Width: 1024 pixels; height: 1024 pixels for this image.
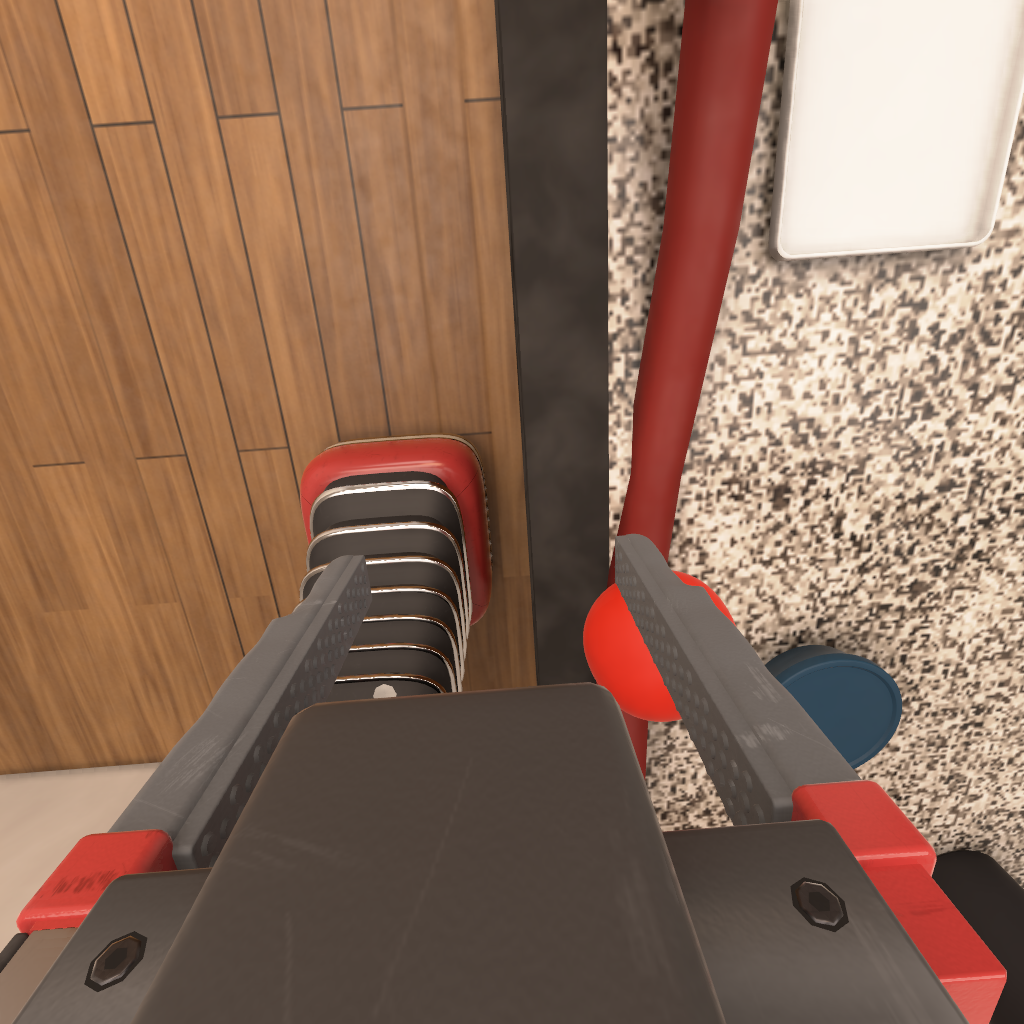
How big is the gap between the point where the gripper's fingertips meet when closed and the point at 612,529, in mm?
218

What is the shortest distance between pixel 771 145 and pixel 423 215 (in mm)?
1112

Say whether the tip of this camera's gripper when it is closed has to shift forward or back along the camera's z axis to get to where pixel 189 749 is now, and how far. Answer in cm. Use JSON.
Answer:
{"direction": "back", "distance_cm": 8.0}

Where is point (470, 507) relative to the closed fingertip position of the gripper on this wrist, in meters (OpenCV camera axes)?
(-0.094, -0.029, 1.057)

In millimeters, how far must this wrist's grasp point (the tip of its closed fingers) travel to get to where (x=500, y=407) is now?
1246

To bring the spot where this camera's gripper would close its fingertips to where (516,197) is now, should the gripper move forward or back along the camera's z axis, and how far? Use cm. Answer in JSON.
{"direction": "forward", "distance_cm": 13.1}

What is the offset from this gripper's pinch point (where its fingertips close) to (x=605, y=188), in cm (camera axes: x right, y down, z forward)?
(6.2, -20.9, 13.1)

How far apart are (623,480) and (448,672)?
642 millimetres

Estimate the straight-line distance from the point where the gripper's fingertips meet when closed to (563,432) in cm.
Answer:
19.7

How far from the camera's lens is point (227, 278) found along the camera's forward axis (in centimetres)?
124.9

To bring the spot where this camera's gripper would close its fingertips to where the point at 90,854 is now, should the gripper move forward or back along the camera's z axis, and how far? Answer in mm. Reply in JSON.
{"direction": "back", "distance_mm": 101}

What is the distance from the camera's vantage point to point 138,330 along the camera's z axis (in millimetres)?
1282

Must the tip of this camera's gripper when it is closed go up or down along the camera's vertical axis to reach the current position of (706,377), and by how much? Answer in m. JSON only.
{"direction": "up", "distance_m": 0.108}

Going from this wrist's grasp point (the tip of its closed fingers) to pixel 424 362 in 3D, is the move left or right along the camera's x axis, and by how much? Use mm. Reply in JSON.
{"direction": "left", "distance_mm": 223}

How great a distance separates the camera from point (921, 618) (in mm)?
405

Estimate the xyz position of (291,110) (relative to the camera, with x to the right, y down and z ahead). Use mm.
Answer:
(-497, -904, 1141)

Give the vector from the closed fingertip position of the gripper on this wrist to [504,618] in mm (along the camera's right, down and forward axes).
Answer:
(-17, 316, 1426)

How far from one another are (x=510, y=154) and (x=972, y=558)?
0.44m

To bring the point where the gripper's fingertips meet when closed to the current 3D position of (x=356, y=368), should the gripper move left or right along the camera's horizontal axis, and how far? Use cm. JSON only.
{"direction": "left", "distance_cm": 40.2}

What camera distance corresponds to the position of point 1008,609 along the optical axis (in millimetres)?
405
